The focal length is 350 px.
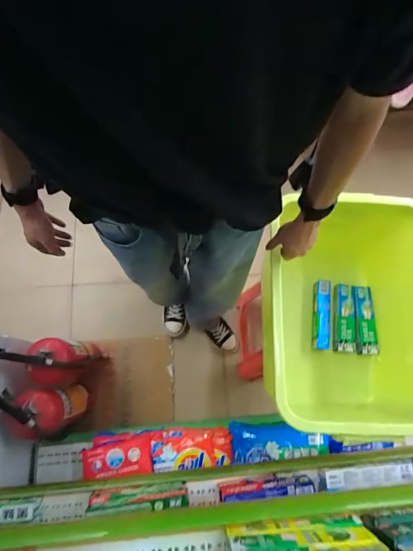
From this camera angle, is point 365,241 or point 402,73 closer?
point 402,73

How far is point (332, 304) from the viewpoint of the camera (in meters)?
0.959

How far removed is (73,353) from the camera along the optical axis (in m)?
1.022

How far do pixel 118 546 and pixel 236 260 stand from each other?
51.8 cm

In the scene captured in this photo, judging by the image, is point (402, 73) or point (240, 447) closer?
point (402, 73)

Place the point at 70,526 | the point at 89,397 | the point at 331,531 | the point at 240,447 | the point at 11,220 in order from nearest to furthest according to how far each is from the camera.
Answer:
the point at 331,531 < the point at 70,526 < the point at 240,447 < the point at 89,397 < the point at 11,220

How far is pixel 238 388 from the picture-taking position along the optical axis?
1.334 m

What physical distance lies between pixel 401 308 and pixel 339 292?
170 millimetres

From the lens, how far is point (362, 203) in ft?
2.843

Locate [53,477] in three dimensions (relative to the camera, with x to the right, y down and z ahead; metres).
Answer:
(-0.475, 0.627, 1.075)

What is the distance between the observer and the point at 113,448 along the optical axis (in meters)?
1.064

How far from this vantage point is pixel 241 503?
2.245 ft

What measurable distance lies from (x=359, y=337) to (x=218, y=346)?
560mm

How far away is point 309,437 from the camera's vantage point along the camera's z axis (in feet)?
3.360

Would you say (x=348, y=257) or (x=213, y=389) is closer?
(x=348, y=257)

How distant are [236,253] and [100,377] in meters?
0.895

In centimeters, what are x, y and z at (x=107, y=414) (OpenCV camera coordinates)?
(-36.2, 50.7, 126.0)

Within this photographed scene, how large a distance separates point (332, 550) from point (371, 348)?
1.908 feet

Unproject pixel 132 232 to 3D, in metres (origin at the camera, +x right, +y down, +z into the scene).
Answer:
(-0.115, -0.067, 0.535)

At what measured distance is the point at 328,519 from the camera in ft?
1.692

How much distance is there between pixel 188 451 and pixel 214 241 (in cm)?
78.4

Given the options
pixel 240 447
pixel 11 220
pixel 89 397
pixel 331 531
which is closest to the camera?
pixel 331 531

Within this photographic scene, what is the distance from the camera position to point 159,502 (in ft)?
2.297
